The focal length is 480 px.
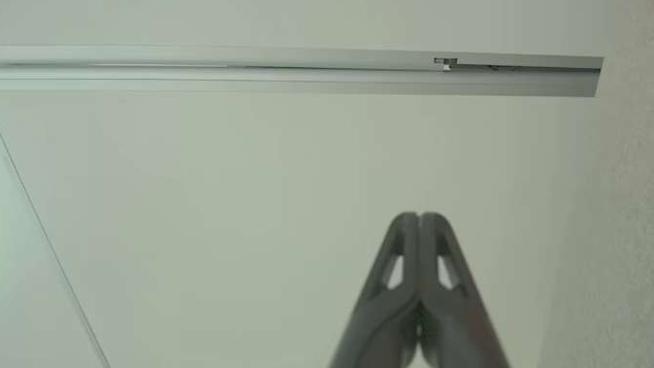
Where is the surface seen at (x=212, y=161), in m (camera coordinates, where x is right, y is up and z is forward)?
(-0.194, 0.039, 0.896)

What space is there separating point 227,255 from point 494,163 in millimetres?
551

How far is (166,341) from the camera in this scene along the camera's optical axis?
114.8 cm

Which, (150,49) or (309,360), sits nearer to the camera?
(150,49)

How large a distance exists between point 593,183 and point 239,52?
587 mm

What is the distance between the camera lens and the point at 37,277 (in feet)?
3.624

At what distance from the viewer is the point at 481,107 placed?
2.452 feet

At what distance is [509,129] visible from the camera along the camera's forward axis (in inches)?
29.73

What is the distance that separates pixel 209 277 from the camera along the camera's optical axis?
1.033 metres

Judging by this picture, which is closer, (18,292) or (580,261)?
(580,261)

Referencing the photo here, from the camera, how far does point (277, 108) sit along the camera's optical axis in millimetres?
821

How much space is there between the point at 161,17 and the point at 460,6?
45.1 centimetres

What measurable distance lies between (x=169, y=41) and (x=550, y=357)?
71.4 cm

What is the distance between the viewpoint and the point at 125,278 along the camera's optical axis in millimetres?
1070

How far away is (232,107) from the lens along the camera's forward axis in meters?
0.837

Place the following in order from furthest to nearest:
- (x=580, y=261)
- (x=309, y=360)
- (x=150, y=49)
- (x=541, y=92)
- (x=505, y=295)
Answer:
(x=309, y=360)
(x=505, y=295)
(x=150, y=49)
(x=541, y=92)
(x=580, y=261)

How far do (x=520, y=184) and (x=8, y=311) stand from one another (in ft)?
3.712

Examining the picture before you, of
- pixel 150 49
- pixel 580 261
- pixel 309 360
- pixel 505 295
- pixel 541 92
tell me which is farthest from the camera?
pixel 309 360

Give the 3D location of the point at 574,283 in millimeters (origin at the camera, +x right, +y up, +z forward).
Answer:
(234, -94, 414)

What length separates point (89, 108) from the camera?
889 millimetres

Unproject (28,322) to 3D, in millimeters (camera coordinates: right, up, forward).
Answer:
(-652, -310, 1180)

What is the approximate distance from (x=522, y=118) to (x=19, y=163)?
89.5 cm

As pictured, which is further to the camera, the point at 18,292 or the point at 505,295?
the point at 18,292
